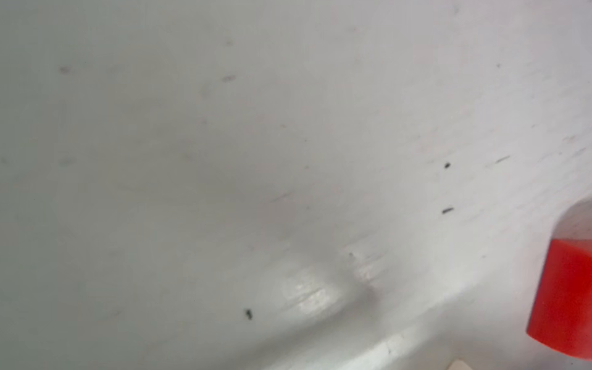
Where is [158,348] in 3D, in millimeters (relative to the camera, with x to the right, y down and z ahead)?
(-27, 31, 90)

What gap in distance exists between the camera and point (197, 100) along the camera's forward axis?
3.09 inches

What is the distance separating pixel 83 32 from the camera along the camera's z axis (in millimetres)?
71

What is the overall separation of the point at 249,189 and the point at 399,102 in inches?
1.45

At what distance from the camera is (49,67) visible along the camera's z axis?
7.1 cm

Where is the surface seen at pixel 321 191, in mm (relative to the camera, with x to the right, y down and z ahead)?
(6, 1, 91)

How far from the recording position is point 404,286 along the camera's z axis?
105mm

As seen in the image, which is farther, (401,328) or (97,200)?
(401,328)

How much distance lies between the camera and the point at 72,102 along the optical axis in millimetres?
73

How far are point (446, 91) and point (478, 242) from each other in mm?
42

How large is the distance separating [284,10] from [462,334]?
0.096 metres

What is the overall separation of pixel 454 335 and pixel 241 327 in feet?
0.209

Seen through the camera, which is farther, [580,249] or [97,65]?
[580,249]

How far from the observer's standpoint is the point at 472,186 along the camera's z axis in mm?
102

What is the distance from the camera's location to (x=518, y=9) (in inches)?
3.66

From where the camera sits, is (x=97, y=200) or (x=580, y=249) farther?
(x=580, y=249)

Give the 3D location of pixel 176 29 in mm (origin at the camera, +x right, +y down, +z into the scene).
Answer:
(-19, -24, 75)

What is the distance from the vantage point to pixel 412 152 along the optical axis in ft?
0.308

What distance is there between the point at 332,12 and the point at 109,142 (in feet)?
0.149

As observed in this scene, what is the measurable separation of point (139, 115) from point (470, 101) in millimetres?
71

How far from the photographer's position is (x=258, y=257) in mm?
91
